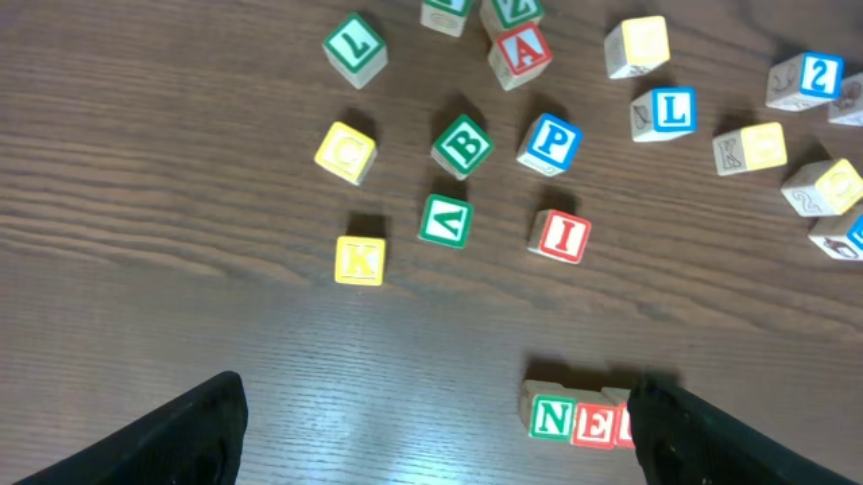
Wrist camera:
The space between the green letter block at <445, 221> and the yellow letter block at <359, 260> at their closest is 2 cm.
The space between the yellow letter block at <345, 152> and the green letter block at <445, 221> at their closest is 4 cm.
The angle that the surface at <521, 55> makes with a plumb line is 89 deg.
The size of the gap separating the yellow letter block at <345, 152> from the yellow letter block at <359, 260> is 3 cm.
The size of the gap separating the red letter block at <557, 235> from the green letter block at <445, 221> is 5 cm.
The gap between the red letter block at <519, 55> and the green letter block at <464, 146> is 4 cm.
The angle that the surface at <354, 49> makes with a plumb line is 89 deg.
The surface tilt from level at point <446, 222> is 1 deg.
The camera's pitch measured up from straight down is 4 deg.
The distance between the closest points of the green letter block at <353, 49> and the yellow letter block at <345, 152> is 3 cm.
